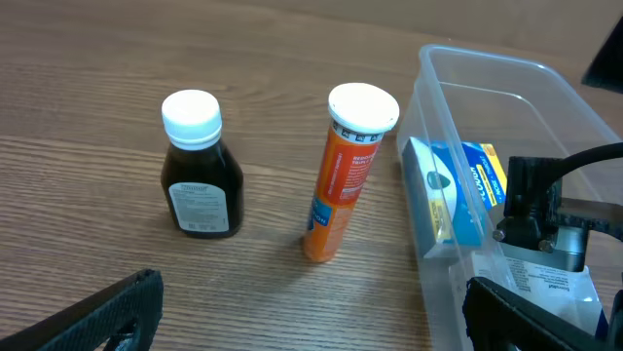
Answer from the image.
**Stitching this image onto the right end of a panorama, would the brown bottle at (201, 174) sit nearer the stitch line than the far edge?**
yes

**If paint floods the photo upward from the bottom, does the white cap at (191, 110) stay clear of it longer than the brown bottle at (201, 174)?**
yes

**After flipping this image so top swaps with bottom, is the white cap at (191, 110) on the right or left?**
left

